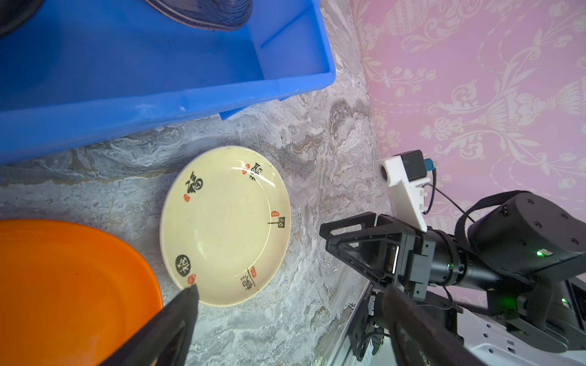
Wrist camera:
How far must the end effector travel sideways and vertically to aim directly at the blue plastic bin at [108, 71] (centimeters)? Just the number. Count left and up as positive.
13.7, 8.6

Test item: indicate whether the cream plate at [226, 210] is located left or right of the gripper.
left

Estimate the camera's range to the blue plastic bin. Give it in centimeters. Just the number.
15.7

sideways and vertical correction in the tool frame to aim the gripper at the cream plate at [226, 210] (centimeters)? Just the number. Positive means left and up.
6.7, -4.0

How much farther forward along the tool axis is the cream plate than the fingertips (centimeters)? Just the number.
12.5

